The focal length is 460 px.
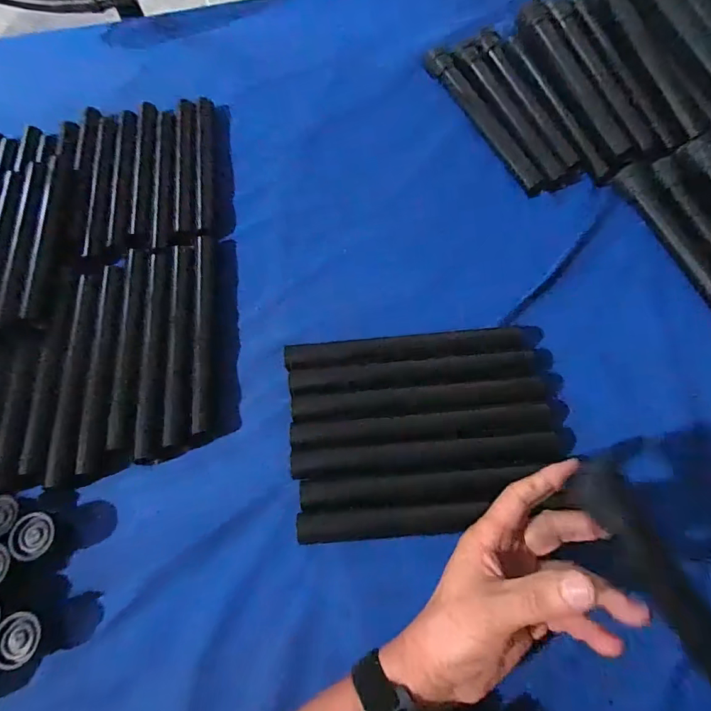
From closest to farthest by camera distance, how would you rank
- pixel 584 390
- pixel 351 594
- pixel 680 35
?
1. pixel 351 594
2. pixel 584 390
3. pixel 680 35

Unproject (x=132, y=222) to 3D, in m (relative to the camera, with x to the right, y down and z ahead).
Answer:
(-0.254, -0.151, 0.530)

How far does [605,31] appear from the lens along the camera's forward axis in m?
0.565

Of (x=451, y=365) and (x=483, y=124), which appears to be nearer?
(x=451, y=365)

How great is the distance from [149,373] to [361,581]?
26.9 centimetres

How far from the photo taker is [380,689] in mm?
284

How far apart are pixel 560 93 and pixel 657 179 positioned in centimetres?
16.2

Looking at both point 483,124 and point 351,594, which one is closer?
point 351,594

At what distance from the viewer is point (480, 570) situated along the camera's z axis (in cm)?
28.5

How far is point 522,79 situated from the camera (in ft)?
1.928

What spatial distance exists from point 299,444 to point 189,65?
59.1 cm

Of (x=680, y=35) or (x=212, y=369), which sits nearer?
(x=212, y=369)

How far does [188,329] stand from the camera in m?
0.457

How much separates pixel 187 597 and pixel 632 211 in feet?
1.855

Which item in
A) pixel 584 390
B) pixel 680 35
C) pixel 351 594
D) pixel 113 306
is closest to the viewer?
pixel 351 594

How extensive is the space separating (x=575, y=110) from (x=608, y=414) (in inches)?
14.43

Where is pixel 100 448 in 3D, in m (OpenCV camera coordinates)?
(-0.227, 0.083, 0.411)

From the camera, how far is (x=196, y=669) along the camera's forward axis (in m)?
0.345

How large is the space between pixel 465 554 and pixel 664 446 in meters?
0.216

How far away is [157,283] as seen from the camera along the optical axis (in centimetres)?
48.6

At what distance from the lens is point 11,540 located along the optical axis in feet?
1.196

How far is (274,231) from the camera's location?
0.528 metres

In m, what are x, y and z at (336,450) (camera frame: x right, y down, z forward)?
(-0.016, 0.084, 0.407)
